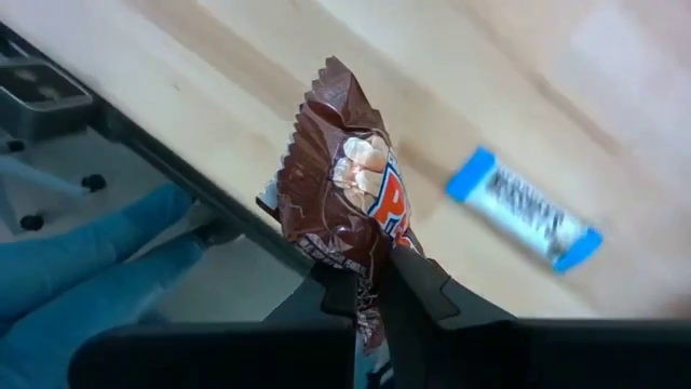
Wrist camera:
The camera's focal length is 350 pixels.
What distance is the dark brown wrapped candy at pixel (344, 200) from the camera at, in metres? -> About 0.082m.
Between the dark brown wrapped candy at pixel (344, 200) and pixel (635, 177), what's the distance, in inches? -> approx 8.2in
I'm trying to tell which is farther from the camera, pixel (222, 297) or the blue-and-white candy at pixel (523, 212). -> My answer is pixel (222, 297).
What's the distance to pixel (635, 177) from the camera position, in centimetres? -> It's roughly 20.3cm from the lens.
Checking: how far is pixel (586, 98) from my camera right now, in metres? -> About 0.194m.
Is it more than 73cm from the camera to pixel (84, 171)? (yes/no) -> yes
